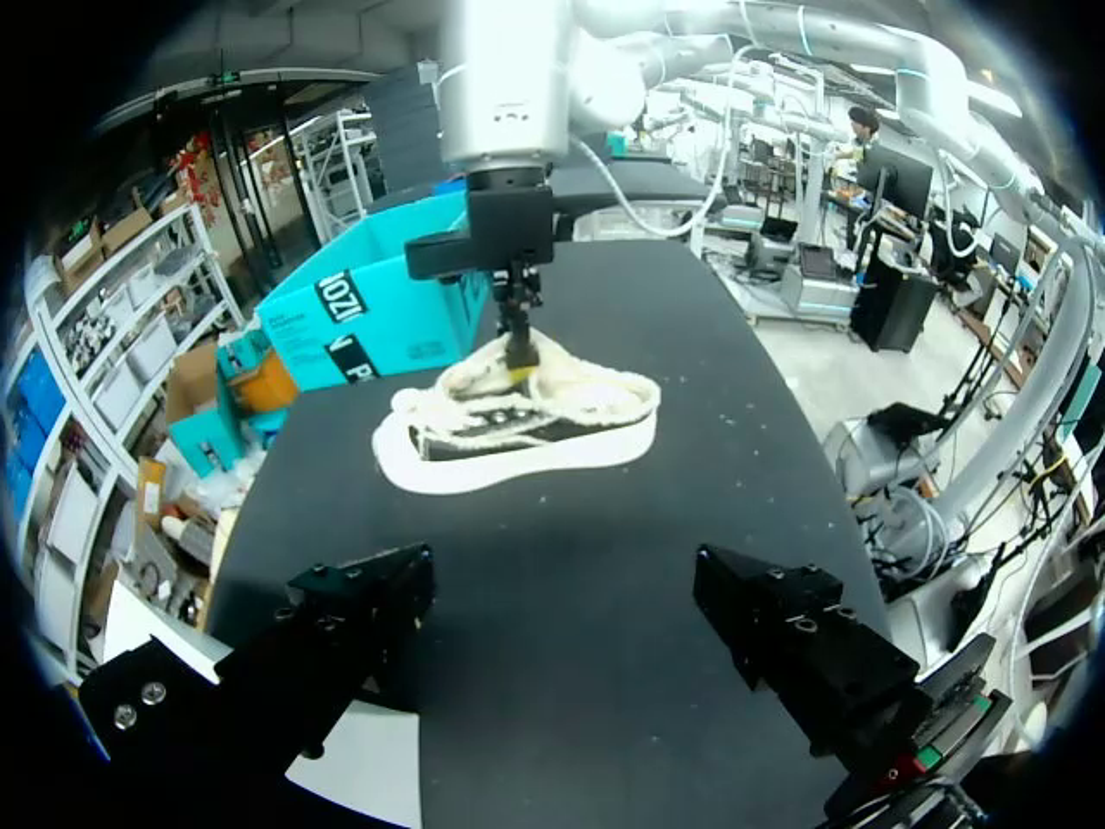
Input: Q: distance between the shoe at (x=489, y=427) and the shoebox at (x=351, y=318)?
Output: Approximately 10.3 inches
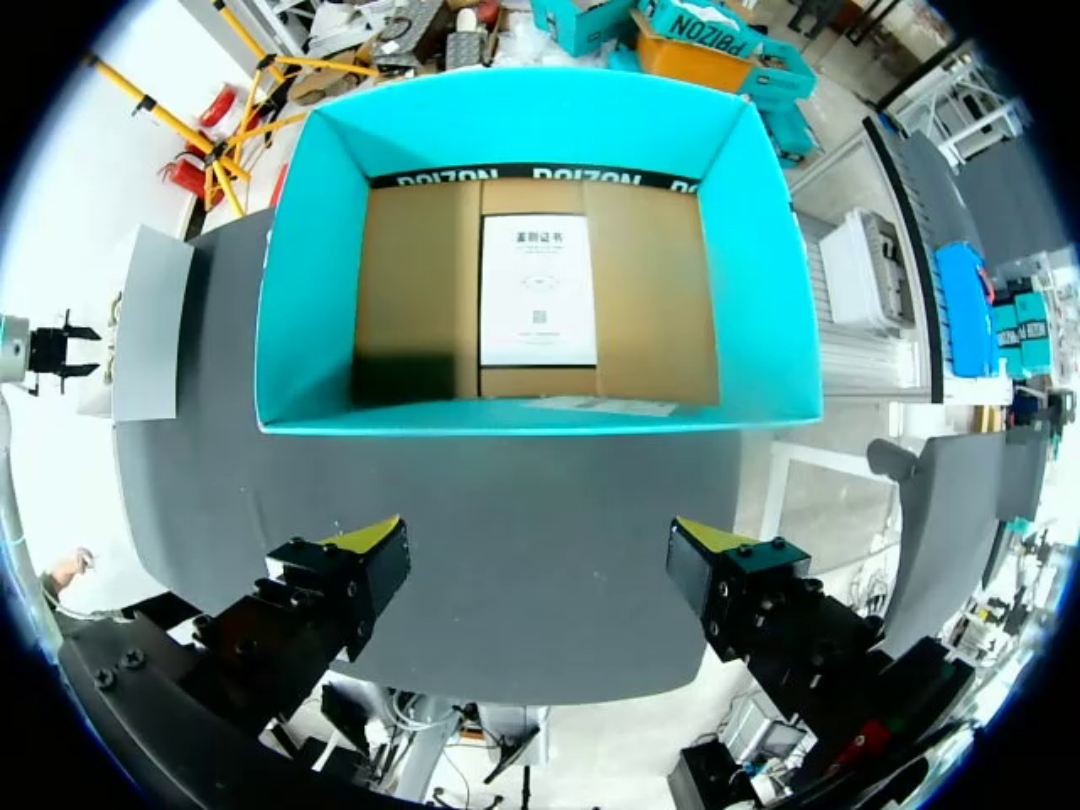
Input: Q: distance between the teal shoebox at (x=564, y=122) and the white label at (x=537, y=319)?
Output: Approximately 7.9 inches
